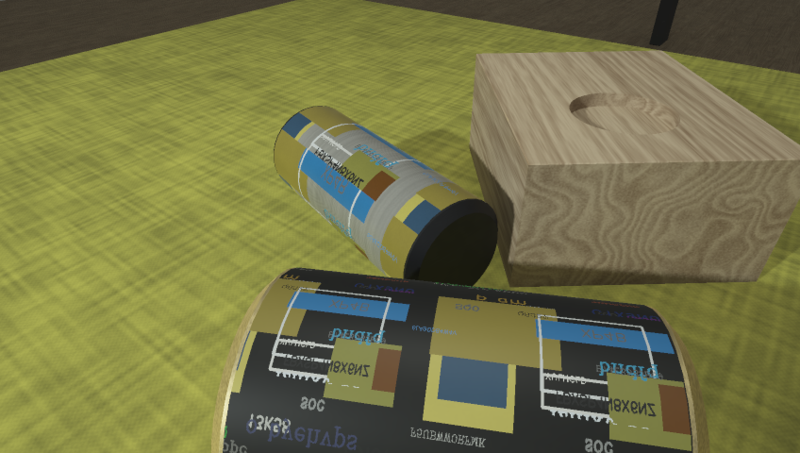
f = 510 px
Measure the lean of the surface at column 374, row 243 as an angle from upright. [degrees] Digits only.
9

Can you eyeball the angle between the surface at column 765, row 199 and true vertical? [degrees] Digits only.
0

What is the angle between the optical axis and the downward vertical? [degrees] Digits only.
55

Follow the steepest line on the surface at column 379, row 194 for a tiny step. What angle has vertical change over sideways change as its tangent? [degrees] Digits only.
38

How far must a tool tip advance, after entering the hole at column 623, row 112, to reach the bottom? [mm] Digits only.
7

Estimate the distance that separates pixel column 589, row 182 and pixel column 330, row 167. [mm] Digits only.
119

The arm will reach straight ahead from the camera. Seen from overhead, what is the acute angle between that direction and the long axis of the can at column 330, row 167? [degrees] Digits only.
36

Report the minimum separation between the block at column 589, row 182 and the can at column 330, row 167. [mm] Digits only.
7

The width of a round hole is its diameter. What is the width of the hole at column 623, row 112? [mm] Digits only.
50

